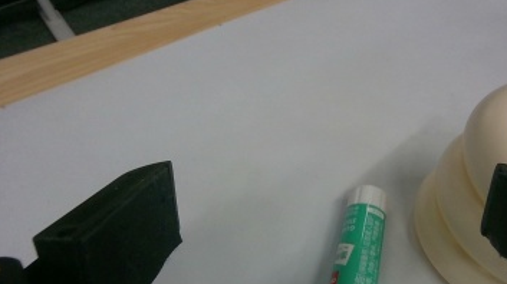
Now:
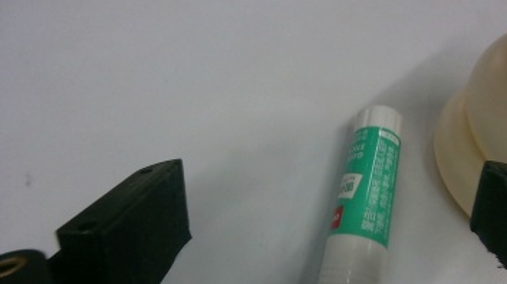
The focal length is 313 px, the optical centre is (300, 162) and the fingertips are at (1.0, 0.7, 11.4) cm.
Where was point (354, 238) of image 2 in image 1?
out of view
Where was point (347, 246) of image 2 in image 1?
out of view
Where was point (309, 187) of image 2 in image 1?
[310, 252]
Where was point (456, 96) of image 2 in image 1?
[429, 177]
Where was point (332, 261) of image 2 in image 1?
out of view
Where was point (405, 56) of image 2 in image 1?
[390, 136]
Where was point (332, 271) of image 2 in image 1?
out of view
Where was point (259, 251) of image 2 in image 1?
out of view
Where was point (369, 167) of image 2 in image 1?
[359, 238]
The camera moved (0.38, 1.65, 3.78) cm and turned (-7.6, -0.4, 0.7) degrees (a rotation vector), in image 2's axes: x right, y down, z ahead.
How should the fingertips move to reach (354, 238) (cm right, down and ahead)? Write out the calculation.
In image 1: out of view, so can't triangulate
Depth by eye ~ 12.3 cm
Right of the camera = (x - centre x) * depth / focal length = (354 - 300) * 12.3 / 313 = 2.1 cm
Down from the camera = (y - centre y) * depth / focal length = (238 - 162) * 12.3 / 313 = 3.0 cm
Offset = (right, down, depth) - fingertips = (2.1, 3.0, 12.3) - (1.0, 0.7, 11.4) = (1.1, 2.3, 0.9) cm
Between the fingers? no
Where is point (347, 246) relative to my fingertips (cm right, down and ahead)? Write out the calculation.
In image 1: out of view, so can't triangulate
Depth by eye ~ 12.2 cm
Right of the camera = (x - centre x) * depth / focal length = (347 - 300) * 12.2 / 313 = 1.8 cm
Down from the camera = (y - centre y) * depth / focal length = (246 - 162) * 12.2 / 313 = 3.3 cm
Offset = (right, down, depth) - fingertips = (1.8, 3.3, 12.2) - (1.0, 0.7, 11.4) = (0.8, 2.6, 0.8) cm
Between the fingers? no
